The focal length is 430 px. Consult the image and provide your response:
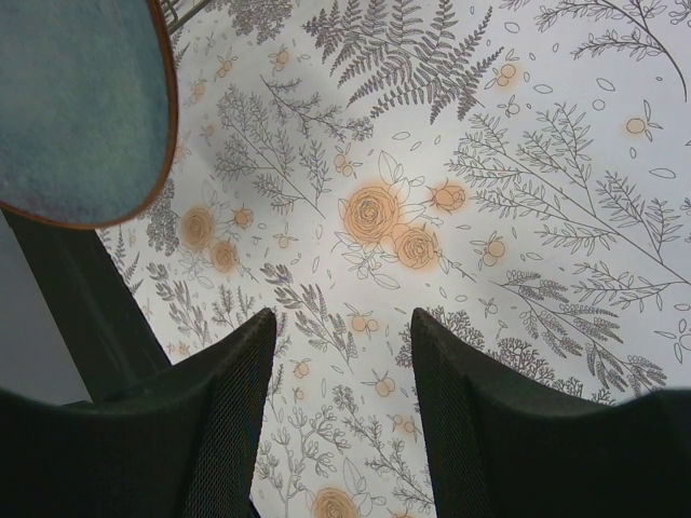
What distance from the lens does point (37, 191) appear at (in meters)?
0.23

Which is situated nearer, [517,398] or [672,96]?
[517,398]

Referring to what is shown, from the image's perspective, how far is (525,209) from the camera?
25.2 cm

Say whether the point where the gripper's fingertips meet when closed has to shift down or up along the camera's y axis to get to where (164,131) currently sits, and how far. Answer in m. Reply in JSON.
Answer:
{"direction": "up", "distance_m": 0.073}

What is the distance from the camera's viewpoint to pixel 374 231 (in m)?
0.30

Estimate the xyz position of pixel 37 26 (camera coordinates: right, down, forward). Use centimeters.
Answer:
(-12.8, -9.9, 17.5)

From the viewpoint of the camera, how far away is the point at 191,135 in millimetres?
388

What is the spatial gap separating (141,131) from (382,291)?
0.18 meters

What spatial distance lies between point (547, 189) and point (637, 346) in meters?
0.10

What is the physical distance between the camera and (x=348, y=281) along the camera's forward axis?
12.11 inches

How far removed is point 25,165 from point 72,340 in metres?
0.32

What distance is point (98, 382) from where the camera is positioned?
17.48 inches

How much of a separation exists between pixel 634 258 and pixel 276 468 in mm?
287

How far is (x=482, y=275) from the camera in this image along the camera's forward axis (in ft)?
0.86

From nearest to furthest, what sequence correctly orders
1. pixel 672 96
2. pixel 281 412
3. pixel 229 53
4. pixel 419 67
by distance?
pixel 672 96
pixel 419 67
pixel 281 412
pixel 229 53

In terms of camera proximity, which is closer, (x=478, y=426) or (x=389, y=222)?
(x=478, y=426)

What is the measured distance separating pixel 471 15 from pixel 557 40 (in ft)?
0.19

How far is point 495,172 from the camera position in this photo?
0.855ft

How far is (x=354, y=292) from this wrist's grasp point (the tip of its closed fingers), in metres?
0.16

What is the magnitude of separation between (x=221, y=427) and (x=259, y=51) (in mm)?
344

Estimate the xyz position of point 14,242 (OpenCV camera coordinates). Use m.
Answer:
(-0.426, -0.028, 0.538)

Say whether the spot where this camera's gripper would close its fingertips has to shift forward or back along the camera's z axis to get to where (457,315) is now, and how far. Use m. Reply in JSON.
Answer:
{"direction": "forward", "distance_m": 0.120}

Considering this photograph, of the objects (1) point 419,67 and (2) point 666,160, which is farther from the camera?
(1) point 419,67

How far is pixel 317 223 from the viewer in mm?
321

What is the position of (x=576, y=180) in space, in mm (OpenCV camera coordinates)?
(131, -47, 239)

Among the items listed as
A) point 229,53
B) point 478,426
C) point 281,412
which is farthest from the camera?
point 229,53

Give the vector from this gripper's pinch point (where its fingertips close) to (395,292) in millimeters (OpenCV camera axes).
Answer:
(35, 1, 141)
